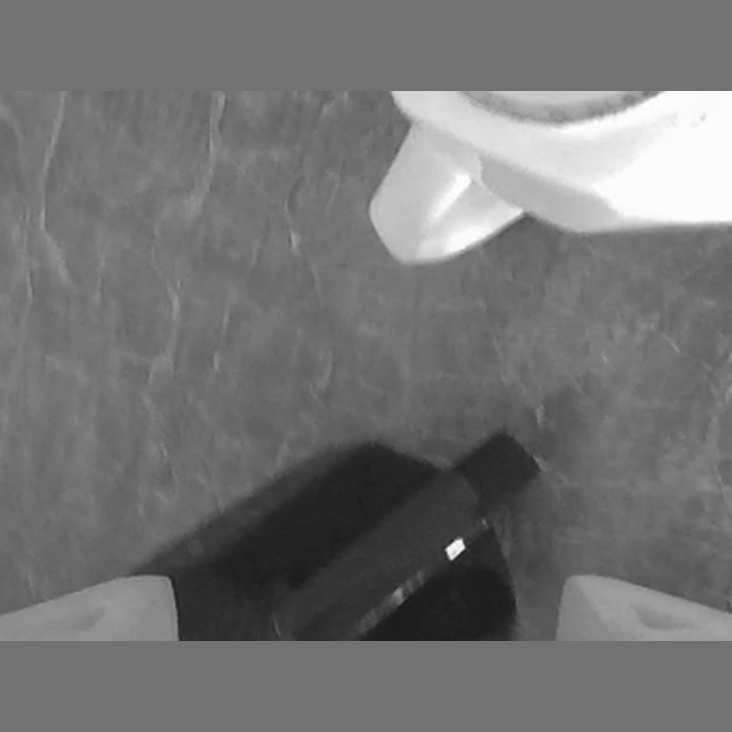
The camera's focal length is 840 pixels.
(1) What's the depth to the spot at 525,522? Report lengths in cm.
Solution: 24
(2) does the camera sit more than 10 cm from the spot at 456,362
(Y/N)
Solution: Y
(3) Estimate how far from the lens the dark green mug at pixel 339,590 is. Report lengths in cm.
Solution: 18
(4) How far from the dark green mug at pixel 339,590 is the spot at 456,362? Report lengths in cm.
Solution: 8
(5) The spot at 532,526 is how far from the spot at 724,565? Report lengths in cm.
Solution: 5
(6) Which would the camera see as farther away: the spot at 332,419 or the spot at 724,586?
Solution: spot at 332,419
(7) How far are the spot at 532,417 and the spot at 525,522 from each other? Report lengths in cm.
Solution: 3
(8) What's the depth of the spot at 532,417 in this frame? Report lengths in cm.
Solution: 23
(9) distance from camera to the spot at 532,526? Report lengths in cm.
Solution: 23
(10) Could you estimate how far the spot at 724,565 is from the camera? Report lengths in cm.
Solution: 21
